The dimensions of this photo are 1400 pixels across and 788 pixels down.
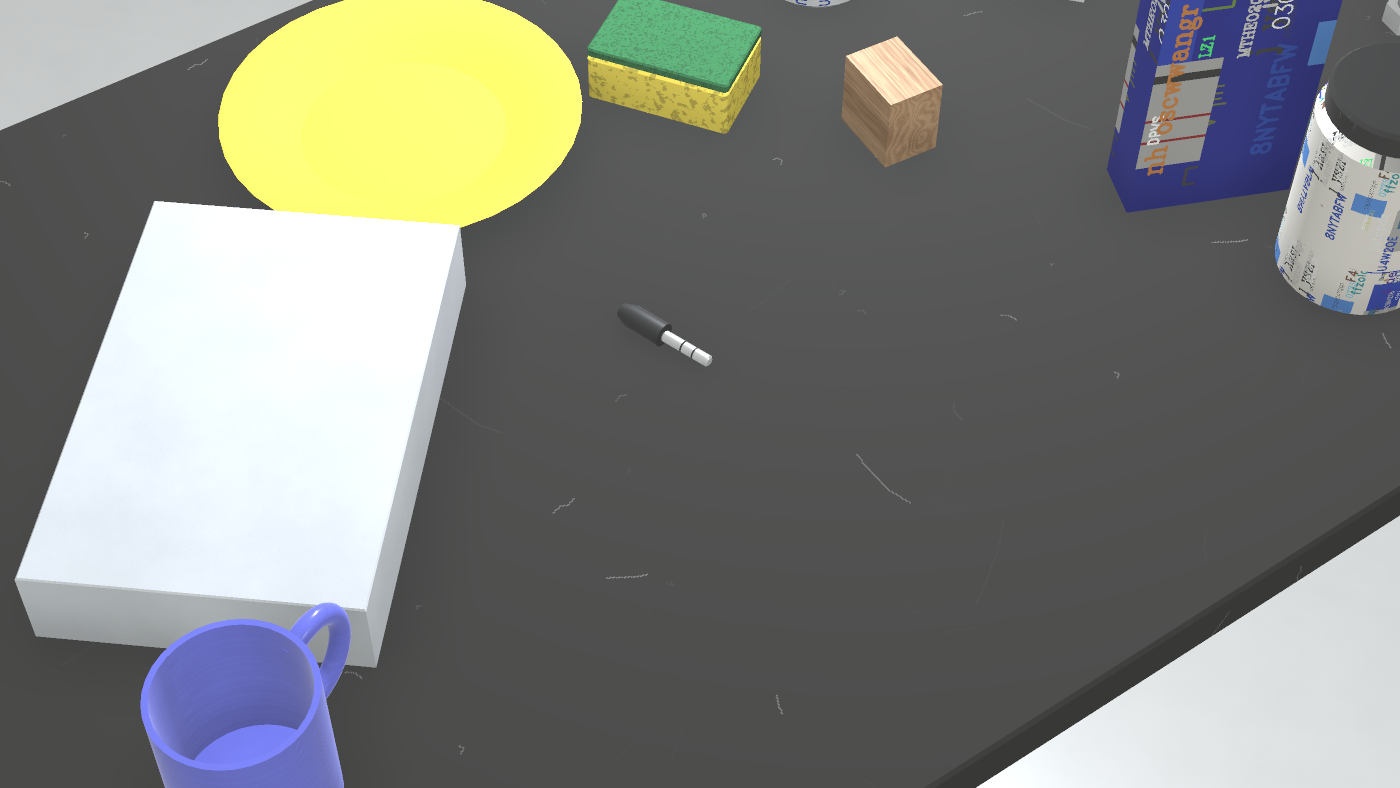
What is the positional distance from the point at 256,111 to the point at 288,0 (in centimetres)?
132.6

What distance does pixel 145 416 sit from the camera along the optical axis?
3.606 feet

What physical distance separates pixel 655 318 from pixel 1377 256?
372 millimetres

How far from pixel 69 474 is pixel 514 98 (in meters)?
0.363

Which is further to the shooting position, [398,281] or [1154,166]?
[1154,166]

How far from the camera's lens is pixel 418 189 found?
1262 millimetres

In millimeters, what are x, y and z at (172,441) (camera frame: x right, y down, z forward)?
(-252, 23, 1089)

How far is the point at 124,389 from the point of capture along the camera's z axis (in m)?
1.110

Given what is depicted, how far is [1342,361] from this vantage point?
118.9 cm

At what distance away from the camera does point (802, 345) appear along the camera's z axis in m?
1.194

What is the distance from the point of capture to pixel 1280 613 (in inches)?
79.90

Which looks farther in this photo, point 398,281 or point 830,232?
point 830,232

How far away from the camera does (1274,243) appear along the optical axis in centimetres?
124.4

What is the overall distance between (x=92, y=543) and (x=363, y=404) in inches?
5.66

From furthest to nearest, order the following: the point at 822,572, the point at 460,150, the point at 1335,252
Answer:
the point at 460,150, the point at 1335,252, the point at 822,572

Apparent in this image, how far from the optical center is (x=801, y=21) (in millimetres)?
1362

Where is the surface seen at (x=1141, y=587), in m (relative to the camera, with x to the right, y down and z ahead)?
(0.212, 0.093, 1.094)
